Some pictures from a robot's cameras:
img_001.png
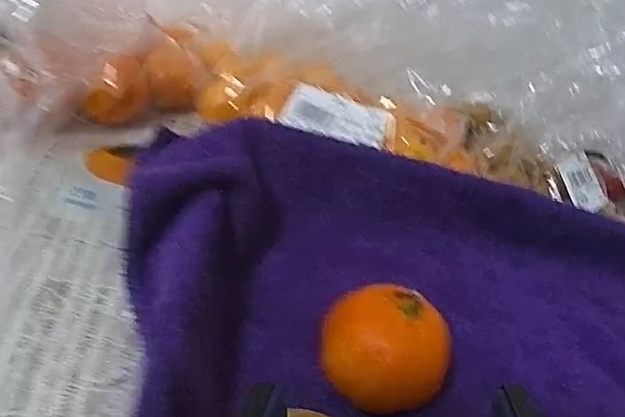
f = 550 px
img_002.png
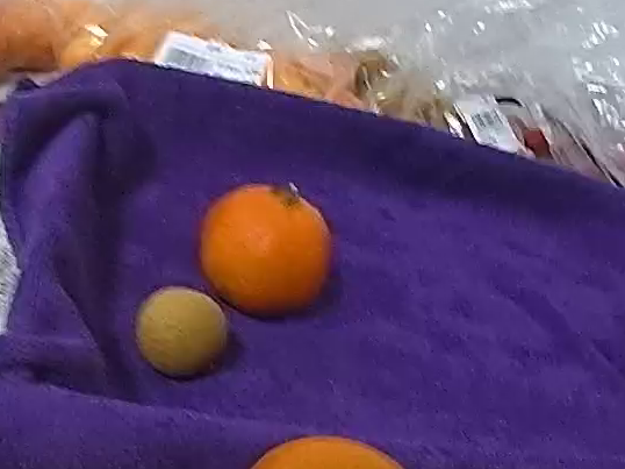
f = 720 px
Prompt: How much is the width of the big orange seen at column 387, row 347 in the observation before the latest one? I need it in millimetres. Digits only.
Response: 43

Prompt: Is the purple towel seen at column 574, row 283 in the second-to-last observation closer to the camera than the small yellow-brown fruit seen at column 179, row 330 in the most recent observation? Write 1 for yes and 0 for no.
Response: 0

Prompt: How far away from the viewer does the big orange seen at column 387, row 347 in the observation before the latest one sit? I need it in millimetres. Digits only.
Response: 164

